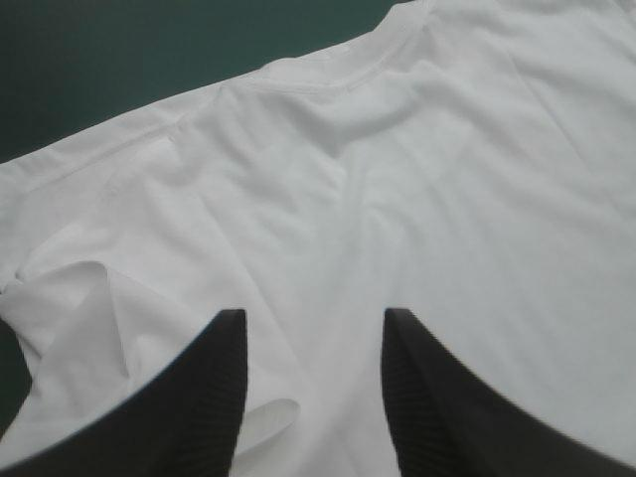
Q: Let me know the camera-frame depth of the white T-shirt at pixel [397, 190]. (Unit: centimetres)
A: approximately 32.9cm
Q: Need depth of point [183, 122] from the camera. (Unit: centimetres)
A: approximately 32.6cm
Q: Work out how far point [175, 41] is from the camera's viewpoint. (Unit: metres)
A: approximately 0.343m
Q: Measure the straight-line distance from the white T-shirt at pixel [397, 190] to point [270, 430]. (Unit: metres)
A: approximately 0.168m
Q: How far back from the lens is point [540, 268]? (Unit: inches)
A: approximately 12.5in
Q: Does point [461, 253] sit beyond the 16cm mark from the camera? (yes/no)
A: yes
